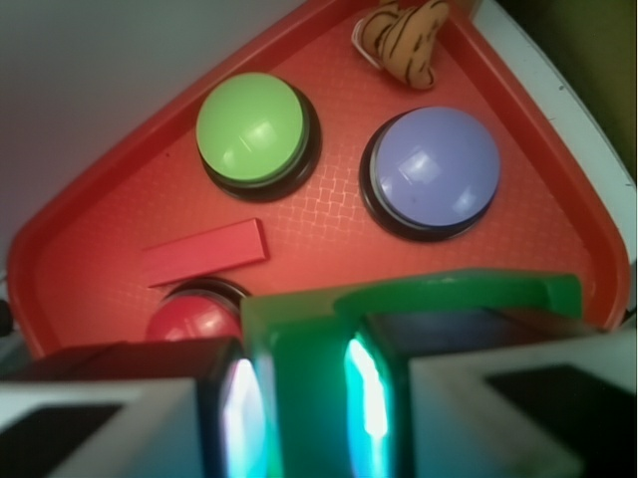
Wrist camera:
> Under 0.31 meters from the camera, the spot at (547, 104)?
Yes.
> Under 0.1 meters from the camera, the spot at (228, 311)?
No.
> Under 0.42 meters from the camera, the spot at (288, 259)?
Yes.
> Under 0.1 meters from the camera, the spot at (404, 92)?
No.
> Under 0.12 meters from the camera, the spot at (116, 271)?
No.
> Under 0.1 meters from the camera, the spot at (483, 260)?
No.
